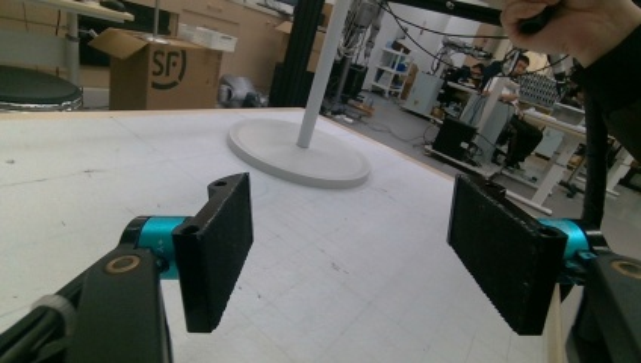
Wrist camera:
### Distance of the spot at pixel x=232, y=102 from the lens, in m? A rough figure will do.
2.4 m

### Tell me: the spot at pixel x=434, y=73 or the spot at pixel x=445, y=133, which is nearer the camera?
The spot at pixel x=445, y=133

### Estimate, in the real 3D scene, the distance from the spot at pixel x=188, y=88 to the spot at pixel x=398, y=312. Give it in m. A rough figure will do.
1.9 m

